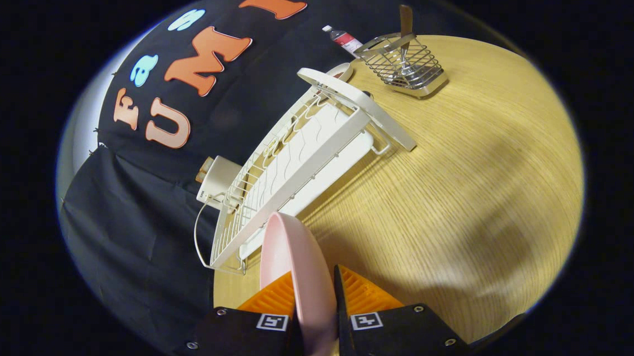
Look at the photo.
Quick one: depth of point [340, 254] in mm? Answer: 168
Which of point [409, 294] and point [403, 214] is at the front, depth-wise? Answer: point [409, 294]
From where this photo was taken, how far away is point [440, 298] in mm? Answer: 73
